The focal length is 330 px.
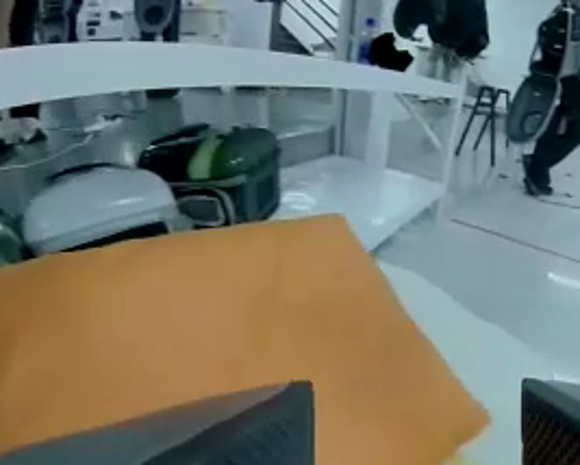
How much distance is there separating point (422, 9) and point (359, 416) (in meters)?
0.774

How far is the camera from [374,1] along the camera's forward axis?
126.2 centimetres

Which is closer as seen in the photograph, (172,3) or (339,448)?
(339,448)

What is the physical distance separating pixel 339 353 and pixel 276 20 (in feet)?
12.190

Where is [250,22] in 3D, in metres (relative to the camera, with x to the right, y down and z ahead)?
(-0.518, -2.085, 3.159)

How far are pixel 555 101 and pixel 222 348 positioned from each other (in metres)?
1.975

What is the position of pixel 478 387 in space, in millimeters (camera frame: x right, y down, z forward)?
(255, 233, 395)

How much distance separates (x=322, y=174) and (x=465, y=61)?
2.440ft

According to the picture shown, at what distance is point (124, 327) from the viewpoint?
32.0 cm

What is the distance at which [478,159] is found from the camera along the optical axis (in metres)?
2.357

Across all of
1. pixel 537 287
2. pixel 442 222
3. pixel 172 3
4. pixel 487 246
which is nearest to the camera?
pixel 537 287

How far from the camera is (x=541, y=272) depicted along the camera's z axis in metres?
0.978

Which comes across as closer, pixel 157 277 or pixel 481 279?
pixel 157 277

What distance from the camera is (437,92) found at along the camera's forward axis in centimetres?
95.0

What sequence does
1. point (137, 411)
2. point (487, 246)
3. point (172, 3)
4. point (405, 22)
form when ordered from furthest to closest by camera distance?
point (172, 3), point (487, 246), point (405, 22), point (137, 411)

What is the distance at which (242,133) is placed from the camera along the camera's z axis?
0.895 meters

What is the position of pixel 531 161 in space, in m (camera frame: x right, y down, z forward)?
(1.491, -0.466, 1.672)

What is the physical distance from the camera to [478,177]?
1961 mm

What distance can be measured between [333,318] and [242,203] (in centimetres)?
53.0

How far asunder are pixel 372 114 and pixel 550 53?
1.144 metres

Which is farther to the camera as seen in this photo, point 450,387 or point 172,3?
point 172,3

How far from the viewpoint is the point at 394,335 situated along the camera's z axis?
0.397 m

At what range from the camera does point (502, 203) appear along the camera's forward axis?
1.580m
